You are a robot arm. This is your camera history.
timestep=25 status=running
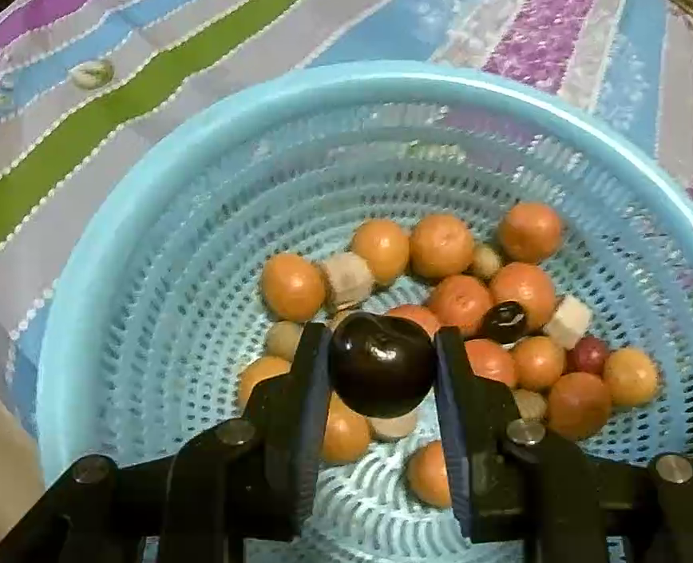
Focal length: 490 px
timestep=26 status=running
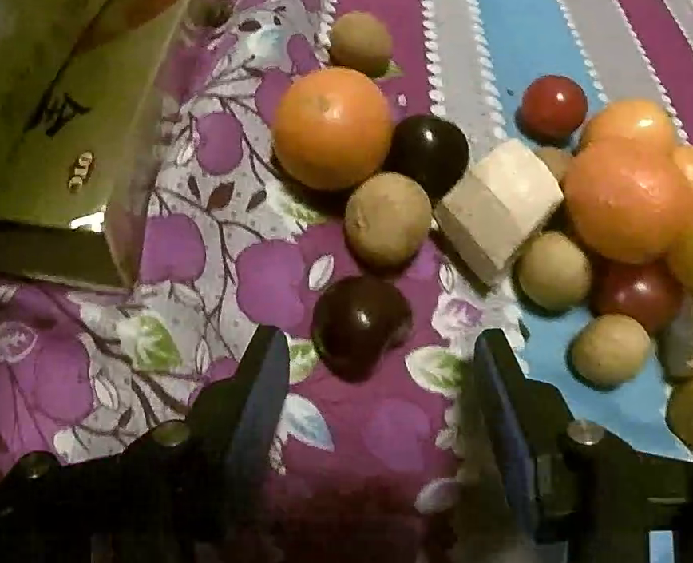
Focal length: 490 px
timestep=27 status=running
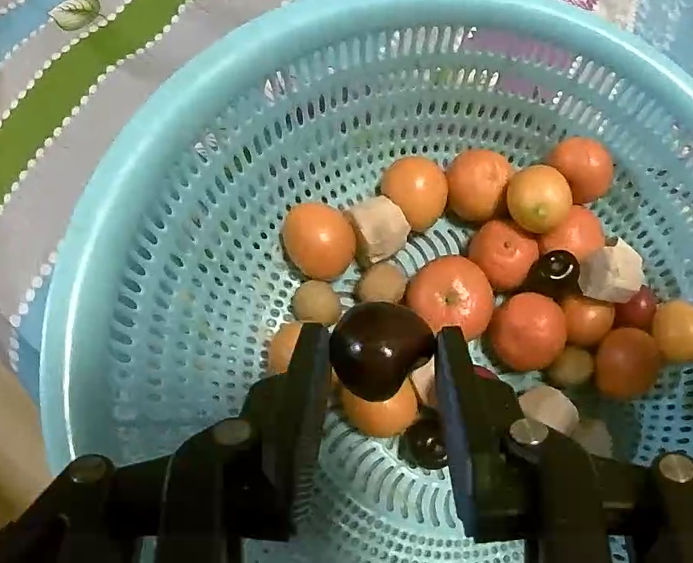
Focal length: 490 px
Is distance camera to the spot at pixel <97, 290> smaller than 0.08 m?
no
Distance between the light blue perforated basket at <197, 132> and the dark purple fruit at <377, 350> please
They're about 0.116 m apart.
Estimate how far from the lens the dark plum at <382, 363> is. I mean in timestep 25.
It's about 0.112 m away.
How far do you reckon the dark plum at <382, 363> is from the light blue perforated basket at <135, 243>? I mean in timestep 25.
Straight line: 0.137 m.
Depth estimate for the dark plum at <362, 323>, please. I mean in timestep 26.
The camera is 0.119 m from the dark plum at <362, 323>.
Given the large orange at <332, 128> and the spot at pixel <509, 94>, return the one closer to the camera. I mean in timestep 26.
It looks like the large orange at <332, 128> is nearer.
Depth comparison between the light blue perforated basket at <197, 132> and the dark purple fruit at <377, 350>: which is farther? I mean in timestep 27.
The light blue perforated basket, I'd say.
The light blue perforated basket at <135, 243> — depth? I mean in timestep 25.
About 0.200 m.
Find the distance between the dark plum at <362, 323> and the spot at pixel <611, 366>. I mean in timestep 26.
Somewhere around 0.077 m.
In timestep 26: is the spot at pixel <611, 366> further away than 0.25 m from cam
no
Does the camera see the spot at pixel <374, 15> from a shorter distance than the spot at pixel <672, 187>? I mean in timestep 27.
yes
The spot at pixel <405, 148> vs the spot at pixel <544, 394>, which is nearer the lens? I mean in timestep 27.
Going with the spot at pixel <544, 394>.
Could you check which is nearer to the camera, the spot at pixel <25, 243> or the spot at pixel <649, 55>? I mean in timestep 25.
The nearer one is the spot at pixel <25, 243>.
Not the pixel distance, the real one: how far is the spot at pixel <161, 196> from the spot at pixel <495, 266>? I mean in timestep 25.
Around 0.203 m, point to point.
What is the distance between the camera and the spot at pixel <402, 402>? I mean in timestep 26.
Roughly 0.128 m from the viewpoint.
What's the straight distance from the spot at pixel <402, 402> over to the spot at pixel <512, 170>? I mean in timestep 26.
That's roughly 0.071 m.
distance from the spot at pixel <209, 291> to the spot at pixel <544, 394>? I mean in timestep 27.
Looks like 0.170 m.
